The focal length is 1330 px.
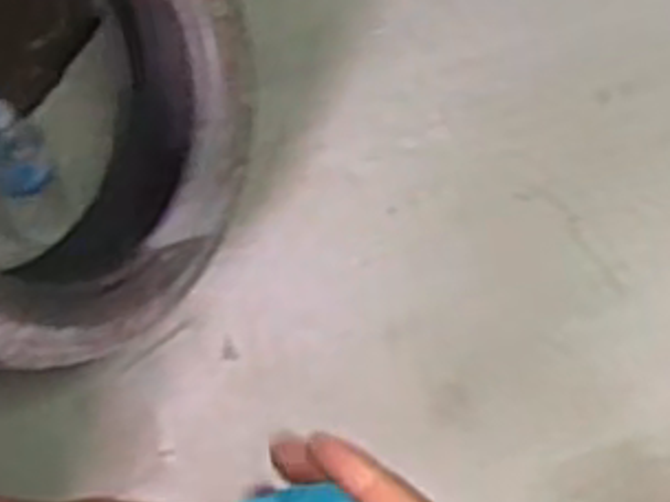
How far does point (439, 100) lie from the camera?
6.029ft

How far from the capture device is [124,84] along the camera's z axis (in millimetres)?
1832

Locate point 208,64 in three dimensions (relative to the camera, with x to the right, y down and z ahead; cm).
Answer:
(-14.7, -21.6, 153.9)

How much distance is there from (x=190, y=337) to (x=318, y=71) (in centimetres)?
42.6

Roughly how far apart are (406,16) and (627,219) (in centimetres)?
43.3

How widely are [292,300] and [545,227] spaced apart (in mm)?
345

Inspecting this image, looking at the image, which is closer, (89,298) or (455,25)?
(89,298)

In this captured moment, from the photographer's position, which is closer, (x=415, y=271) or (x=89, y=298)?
(x=89, y=298)

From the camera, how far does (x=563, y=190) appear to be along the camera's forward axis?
1.776m

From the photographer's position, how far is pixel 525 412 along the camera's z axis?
5.361 ft

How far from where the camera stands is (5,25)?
1727mm

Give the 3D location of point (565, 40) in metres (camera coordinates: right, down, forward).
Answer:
(0.328, -0.301, 1.905)

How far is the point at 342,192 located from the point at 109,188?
31.1 cm

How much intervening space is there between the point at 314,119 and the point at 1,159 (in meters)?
0.444

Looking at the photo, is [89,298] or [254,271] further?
[254,271]

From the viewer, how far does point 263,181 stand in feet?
5.863

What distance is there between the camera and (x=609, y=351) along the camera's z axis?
1.665 m

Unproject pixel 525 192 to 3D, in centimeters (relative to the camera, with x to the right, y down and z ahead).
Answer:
(25.2, -7.8, 177.1)

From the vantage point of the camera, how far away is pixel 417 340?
1707 mm

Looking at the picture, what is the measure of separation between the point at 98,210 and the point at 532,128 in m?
0.596

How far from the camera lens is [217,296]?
1.727 m
